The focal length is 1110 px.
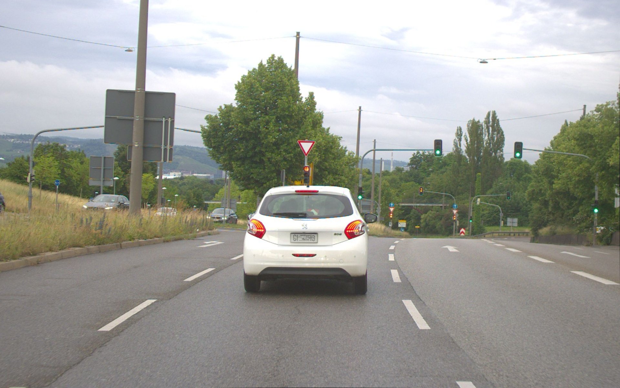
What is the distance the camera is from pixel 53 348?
9.61 meters

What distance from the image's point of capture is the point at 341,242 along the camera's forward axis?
13968mm

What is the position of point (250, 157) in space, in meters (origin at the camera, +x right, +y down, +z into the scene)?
(-3.29, -1.83, 62.84)

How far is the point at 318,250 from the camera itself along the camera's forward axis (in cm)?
1387

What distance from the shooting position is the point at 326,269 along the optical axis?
13.9 metres

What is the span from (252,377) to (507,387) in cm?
190

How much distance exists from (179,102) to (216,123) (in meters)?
26.2

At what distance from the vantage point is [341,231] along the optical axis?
13966mm

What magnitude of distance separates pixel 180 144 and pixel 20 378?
2897 cm

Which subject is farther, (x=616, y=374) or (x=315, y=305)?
(x=315, y=305)

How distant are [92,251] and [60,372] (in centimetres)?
1542

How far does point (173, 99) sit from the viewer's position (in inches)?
1455

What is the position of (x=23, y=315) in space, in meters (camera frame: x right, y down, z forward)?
(-3.07, 1.35, 11.96)

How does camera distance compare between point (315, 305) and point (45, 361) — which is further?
point (315, 305)

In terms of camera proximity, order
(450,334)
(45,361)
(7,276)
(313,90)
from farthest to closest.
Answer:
(313,90), (7,276), (450,334), (45,361)

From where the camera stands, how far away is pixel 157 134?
36915 mm

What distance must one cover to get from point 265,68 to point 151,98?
2820 centimetres

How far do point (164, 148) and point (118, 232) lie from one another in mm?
11649

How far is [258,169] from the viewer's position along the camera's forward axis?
205 ft

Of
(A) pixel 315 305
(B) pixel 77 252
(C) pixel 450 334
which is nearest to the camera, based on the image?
(C) pixel 450 334

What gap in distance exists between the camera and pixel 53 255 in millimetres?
20495

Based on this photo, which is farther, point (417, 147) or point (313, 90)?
point (417, 147)

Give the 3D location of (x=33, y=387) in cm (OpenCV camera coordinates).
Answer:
(-195, 139, 786)
